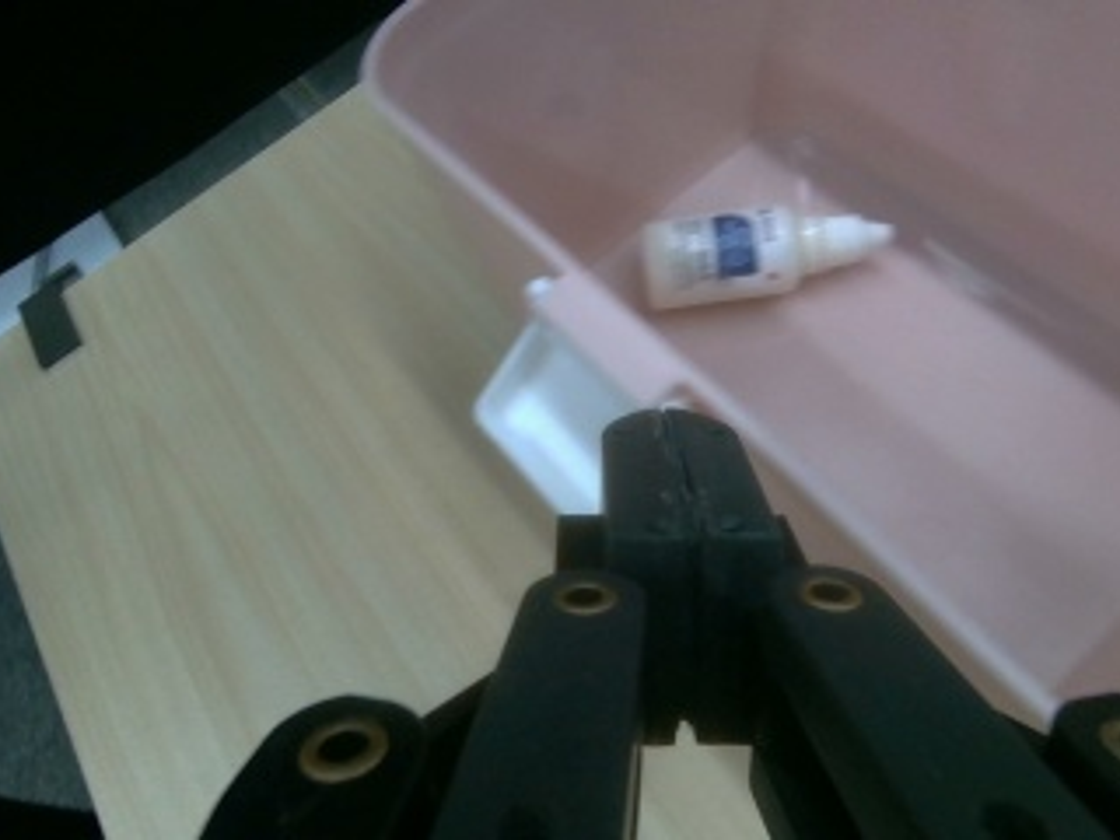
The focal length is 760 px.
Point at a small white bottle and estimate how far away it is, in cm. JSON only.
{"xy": [736, 253], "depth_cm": 25.1}
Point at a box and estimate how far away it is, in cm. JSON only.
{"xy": [1034, 400], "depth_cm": 23.9}
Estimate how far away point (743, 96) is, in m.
0.29
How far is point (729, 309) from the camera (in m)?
0.28
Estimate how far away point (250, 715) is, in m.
0.25
